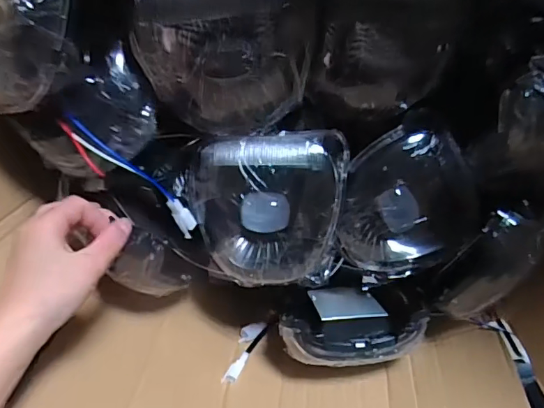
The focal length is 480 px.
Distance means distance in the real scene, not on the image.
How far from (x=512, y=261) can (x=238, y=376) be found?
26.5 cm

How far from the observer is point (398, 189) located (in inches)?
16.65

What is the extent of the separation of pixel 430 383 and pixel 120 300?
29.7 centimetres

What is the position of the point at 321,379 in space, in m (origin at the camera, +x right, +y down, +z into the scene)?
(0.048, 0.171, 0.470)

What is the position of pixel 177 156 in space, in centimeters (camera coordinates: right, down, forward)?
(-8.1, -4.1, 41.1)

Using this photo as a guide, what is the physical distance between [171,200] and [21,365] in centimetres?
15.7

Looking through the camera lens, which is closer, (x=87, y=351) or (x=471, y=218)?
(x=87, y=351)

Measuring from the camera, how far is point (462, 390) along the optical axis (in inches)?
16.75

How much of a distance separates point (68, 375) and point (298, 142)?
0.817 ft

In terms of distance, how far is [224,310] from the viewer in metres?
0.52

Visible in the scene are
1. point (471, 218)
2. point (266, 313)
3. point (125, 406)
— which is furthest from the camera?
point (266, 313)

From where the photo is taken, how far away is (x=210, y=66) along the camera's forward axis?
0.35 metres

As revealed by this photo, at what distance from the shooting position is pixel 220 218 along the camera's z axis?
41.5 centimetres

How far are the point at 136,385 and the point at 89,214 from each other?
0.507 ft

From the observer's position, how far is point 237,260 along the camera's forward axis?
1.342 ft

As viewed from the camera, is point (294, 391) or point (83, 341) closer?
point (83, 341)

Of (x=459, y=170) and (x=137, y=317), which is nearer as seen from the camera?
(x=459, y=170)

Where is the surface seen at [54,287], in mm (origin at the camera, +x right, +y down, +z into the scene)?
(-137, 52, 302)

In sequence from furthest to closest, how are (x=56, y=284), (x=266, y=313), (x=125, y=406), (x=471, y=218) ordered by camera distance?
(x=266, y=313) → (x=471, y=218) → (x=125, y=406) → (x=56, y=284)

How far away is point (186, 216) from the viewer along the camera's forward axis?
1.298ft

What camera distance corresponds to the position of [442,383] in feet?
1.44

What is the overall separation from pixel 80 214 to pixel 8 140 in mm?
114

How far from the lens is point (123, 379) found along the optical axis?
0.40 m
